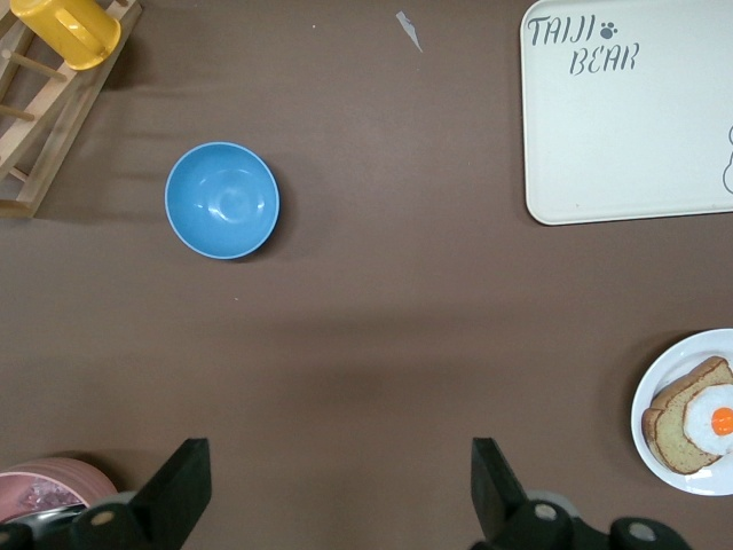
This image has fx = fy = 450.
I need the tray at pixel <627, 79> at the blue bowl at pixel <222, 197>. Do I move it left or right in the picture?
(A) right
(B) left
(B) left
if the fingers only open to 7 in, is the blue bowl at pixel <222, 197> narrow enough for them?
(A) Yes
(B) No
(A) Yes
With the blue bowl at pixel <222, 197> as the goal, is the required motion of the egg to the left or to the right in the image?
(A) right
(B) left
(B) left
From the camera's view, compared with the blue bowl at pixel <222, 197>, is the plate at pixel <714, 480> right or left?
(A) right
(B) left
(A) right
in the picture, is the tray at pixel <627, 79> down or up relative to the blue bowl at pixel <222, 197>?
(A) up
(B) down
(A) up
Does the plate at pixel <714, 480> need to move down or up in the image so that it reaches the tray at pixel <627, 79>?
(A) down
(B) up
(B) up
